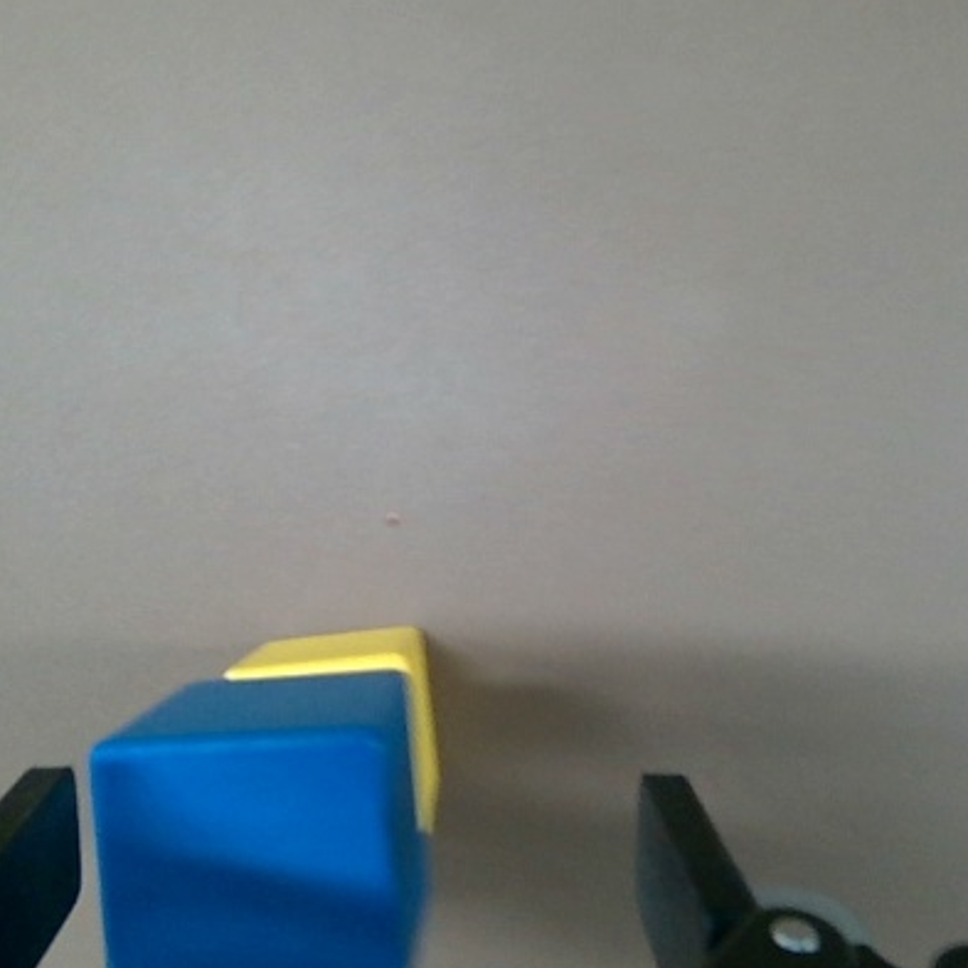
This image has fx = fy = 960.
Check whether the blue cube @ (x=259, y=883) sits less than 40mm away from the jaw tips. Write 1 for yes and 0 for no.

1

